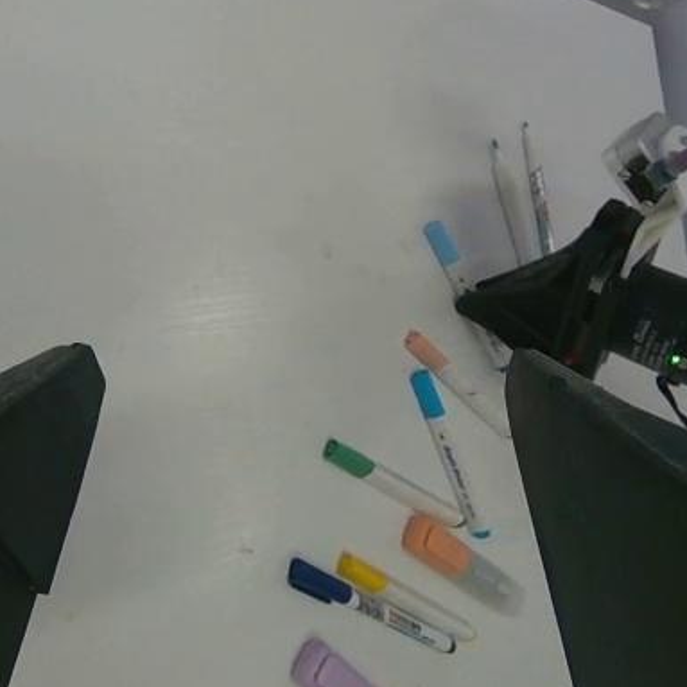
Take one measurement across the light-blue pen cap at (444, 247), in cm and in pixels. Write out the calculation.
True span ≈ 3.1 cm
Opposite edges: (430, 223), (452, 262)
Apparent span = sqrt((452 - 430)^2 + (262 - 223)^2) = 45 px
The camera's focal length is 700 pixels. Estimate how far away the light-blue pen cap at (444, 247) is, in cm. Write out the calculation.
Distance from the camera = focal length * true span / apparent span = 700 * 3.1 / 45 = 48.2 cm
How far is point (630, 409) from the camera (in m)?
0.107
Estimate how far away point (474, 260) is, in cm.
50.4
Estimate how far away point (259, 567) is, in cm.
35.8
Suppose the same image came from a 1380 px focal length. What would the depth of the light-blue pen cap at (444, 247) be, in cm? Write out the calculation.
Distance from the camera = focal length * true span / apparent span = 1380 * 3.1 / 45 = 95.1 cm
